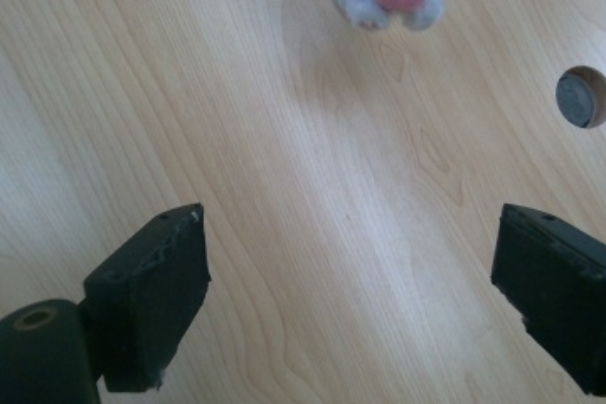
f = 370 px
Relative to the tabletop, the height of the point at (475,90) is 0.00 m.
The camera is 0.25 m above the tabletop.
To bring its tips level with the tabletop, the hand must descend 0.14 m.
